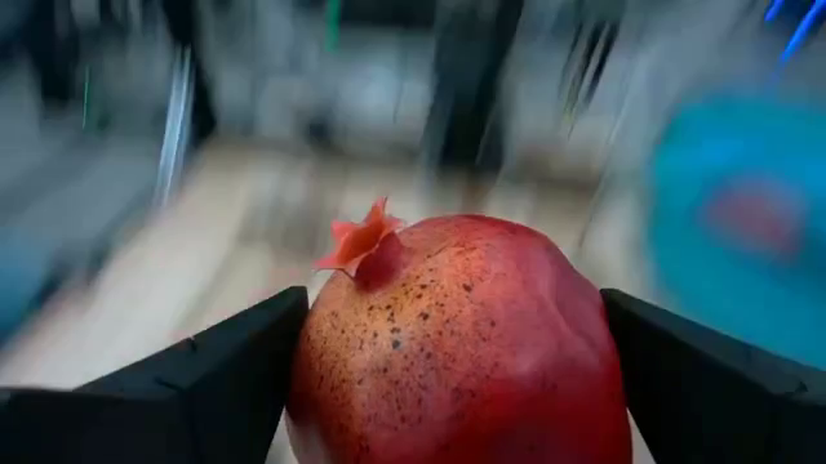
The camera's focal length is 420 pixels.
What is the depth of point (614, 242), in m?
0.53
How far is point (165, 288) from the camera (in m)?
0.44
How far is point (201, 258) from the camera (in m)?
0.48
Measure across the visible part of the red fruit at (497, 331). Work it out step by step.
Real size ≈ 6.1 cm
Endpoints: (302, 331), (608, 331)
Size in the image = 608 - 302 = 306 px
